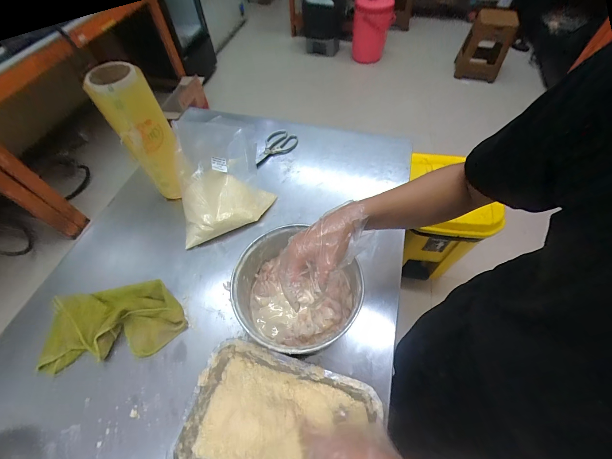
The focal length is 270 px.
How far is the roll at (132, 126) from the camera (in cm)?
61.3
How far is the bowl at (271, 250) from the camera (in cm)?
52.6
